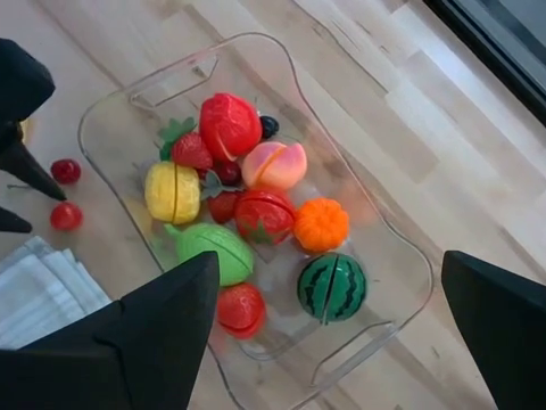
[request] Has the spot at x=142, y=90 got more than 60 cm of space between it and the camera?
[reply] no
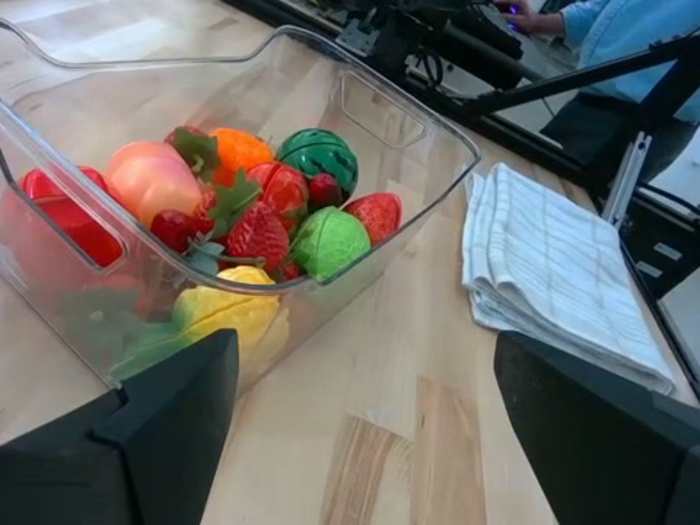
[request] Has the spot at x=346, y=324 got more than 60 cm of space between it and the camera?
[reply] no
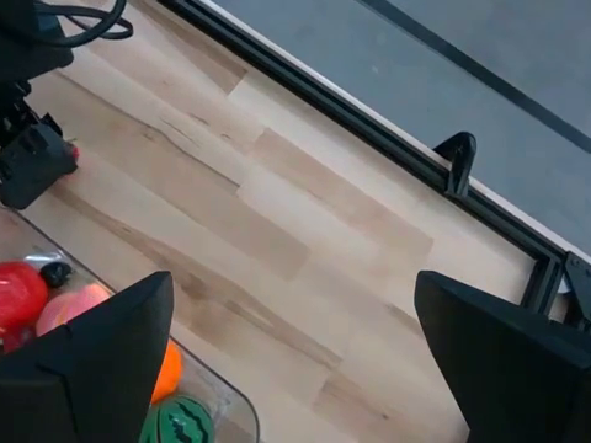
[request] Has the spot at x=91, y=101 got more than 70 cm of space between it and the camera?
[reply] no
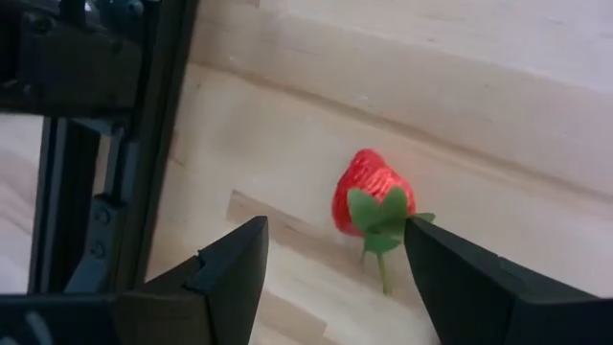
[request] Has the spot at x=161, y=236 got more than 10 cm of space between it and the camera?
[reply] yes
